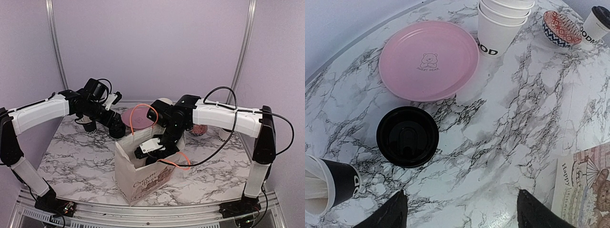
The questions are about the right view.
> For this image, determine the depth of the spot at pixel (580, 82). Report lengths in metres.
0.325 m
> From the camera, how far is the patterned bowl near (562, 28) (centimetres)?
34.2 cm
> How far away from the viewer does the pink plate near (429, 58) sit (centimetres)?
31.0 cm
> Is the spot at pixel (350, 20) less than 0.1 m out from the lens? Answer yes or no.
no
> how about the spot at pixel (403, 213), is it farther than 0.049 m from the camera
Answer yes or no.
yes
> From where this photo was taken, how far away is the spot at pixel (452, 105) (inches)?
11.5 in
